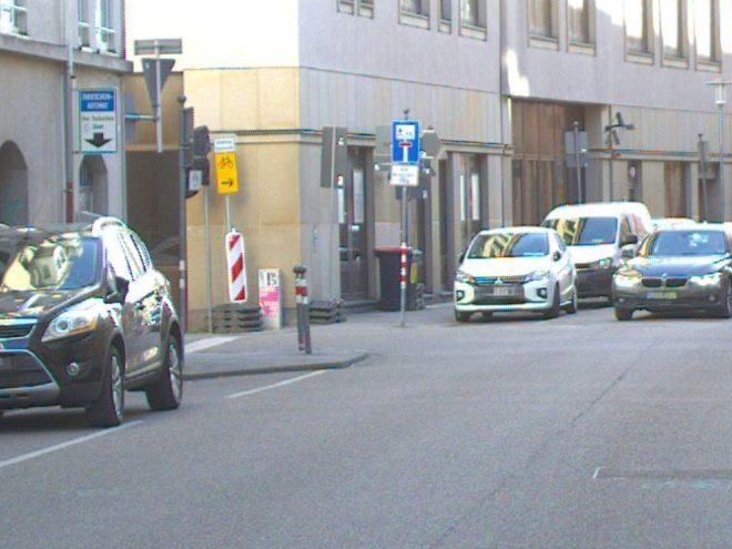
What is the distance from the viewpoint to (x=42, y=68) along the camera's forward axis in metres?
41.5

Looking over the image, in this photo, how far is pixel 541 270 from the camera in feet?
199

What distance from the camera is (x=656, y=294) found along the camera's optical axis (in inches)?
2270

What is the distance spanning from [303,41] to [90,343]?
29162mm

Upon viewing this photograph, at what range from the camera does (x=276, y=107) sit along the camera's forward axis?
195 ft

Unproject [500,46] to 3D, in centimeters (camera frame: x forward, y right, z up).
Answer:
(7090, 251, 424)

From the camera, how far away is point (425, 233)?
65.0 meters

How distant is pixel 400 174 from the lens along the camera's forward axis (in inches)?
2514

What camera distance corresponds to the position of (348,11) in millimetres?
59953

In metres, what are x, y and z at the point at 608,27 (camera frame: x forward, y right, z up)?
(79.29, 5.07, 5.13)

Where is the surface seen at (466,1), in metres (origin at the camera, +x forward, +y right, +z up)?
(68.06, 1.80, 4.86)

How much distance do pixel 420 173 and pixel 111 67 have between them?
45.8 feet

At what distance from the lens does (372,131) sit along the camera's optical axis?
5960 centimetres

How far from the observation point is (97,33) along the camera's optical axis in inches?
1738
